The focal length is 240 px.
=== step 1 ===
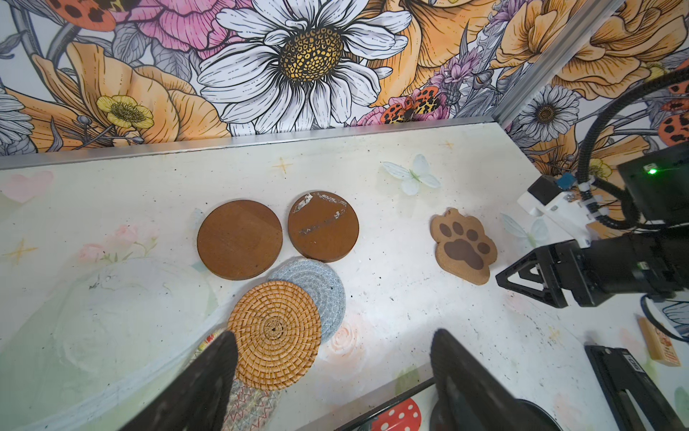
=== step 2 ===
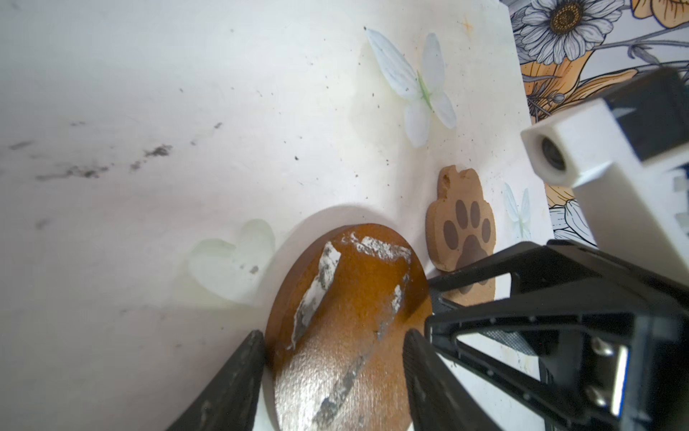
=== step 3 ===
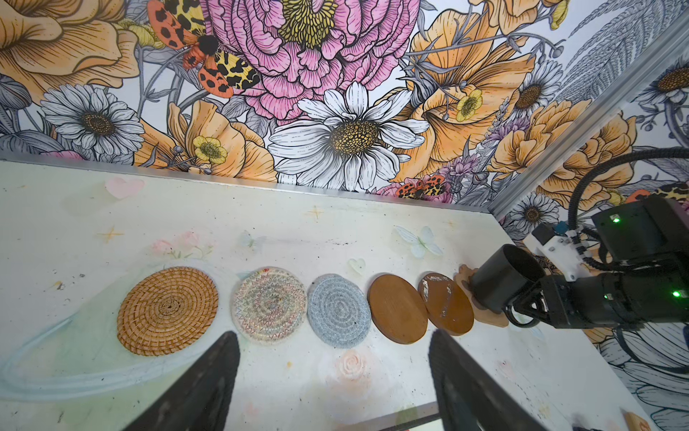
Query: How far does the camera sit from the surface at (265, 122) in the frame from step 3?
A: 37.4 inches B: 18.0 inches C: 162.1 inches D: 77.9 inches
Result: B
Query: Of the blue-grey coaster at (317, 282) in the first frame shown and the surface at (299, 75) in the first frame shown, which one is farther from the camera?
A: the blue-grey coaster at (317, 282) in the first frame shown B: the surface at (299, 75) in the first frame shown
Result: B
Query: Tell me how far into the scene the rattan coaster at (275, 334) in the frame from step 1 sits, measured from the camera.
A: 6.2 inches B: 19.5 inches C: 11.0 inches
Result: C
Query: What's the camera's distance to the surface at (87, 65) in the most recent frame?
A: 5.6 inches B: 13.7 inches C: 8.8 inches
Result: B
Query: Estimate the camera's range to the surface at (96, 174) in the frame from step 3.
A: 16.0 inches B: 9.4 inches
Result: A
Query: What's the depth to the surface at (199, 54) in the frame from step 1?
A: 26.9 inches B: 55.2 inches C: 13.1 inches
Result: C
